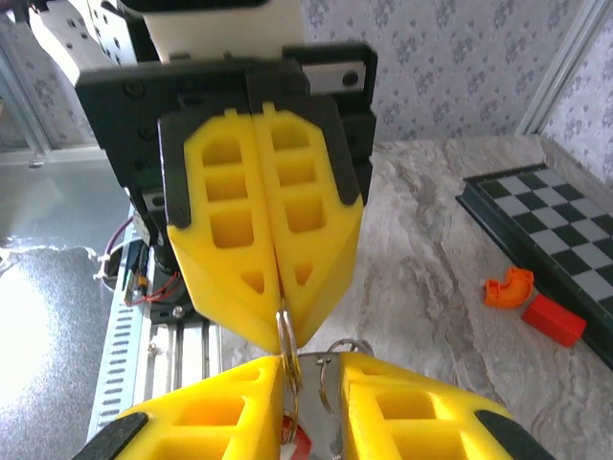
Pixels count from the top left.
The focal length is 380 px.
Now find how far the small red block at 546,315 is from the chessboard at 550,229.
0.155 m
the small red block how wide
0.039 m
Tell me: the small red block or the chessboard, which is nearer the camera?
The small red block
